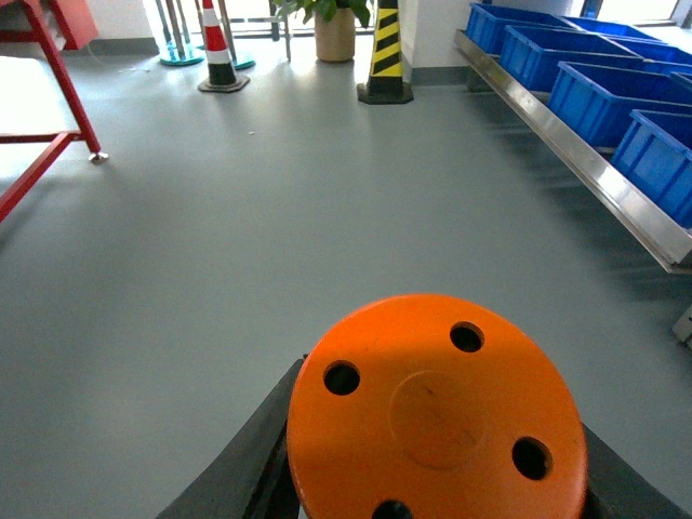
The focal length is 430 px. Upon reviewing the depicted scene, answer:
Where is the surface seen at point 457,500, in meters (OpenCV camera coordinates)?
(0.015, 0.033, 0.062)

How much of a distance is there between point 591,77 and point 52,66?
7.254 feet

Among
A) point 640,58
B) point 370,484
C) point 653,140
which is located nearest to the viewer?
point 370,484

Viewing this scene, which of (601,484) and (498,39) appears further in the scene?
(498,39)

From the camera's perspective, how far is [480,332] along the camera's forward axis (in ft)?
0.238

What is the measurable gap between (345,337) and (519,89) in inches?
81.78

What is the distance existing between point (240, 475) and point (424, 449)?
2.7 cm

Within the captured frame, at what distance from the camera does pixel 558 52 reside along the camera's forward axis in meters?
1.731

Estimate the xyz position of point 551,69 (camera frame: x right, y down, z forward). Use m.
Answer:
(0.822, -0.826, 1.778)

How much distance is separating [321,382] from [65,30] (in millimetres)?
2567

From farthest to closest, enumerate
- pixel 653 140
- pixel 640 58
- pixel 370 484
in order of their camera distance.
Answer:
pixel 640 58 → pixel 653 140 → pixel 370 484

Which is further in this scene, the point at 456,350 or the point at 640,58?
the point at 640,58

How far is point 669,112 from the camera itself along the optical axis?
4.316 ft

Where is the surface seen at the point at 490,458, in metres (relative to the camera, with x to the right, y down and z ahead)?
(0.020, 0.029, 0.064)

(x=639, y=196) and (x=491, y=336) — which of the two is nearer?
(x=491, y=336)

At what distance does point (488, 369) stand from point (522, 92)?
2.038 meters

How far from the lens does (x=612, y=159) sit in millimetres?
1366

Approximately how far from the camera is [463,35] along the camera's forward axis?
8.054 feet

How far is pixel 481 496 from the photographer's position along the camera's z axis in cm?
6.2

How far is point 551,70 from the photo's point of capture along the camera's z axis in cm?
178.1

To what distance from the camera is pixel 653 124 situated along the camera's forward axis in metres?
1.204

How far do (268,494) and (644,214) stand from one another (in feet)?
4.662

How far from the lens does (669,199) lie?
3.799 ft
